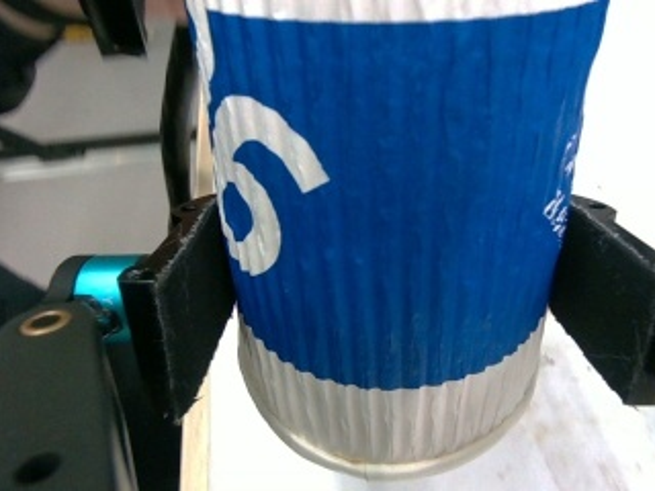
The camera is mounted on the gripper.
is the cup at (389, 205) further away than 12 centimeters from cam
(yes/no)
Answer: No
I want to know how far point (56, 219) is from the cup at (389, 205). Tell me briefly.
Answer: Best guess: 146.6 centimeters.
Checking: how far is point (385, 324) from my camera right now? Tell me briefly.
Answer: Roughly 7.5 centimeters.
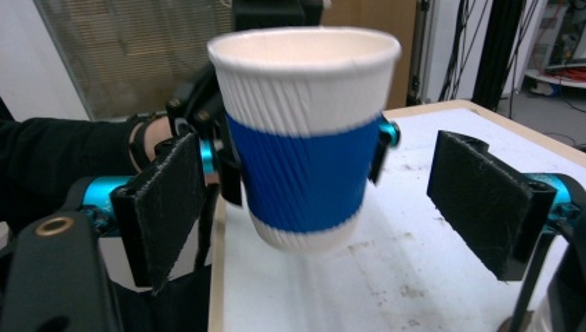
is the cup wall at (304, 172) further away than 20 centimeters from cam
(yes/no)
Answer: No
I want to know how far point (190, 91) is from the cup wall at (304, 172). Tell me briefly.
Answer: Best guess: 8.7 centimeters.
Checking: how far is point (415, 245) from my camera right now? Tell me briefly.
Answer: Roughly 32.8 centimeters.
